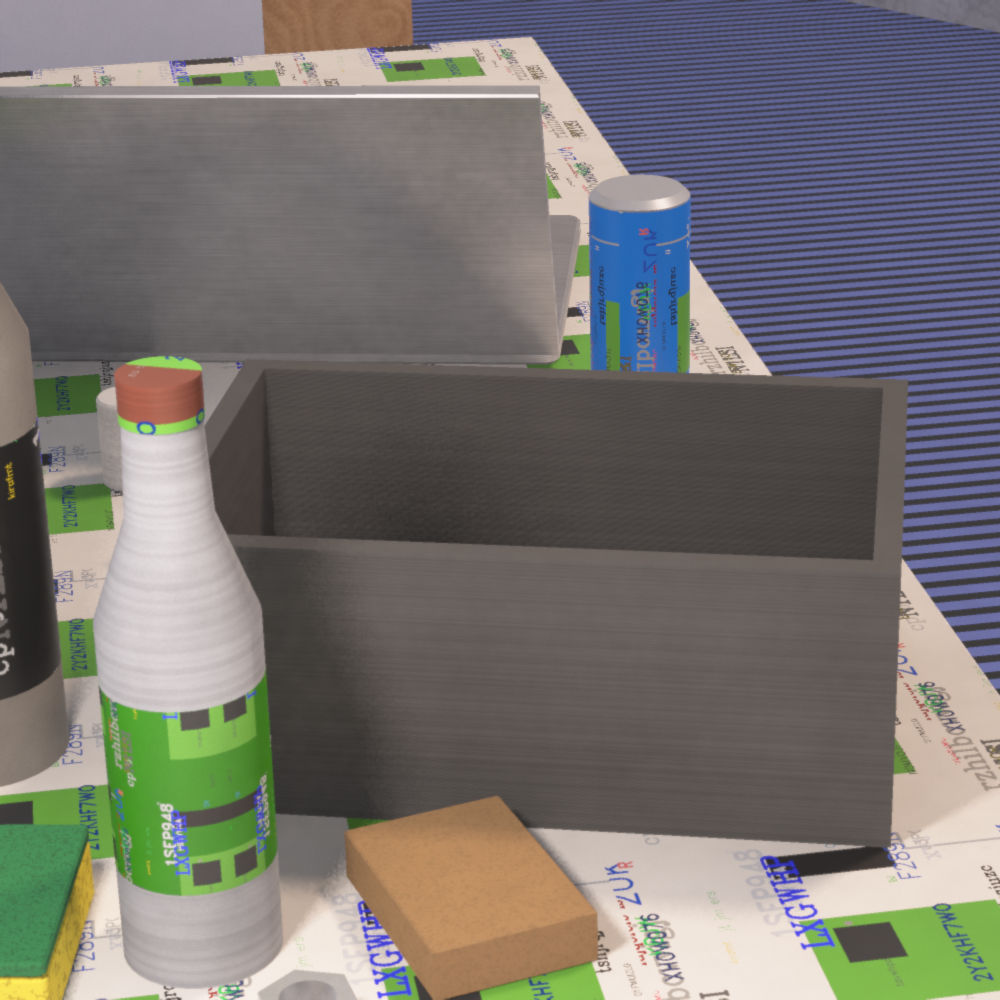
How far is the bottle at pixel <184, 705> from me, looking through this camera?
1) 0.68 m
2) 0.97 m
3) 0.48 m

2) 0.97 m

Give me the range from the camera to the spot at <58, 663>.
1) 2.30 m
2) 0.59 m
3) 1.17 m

3) 1.17 m

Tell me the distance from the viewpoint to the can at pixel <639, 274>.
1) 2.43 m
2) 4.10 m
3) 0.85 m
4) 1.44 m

4) 1.44 m

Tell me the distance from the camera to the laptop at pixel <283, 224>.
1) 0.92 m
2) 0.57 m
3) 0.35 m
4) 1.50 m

4) 1.50 m

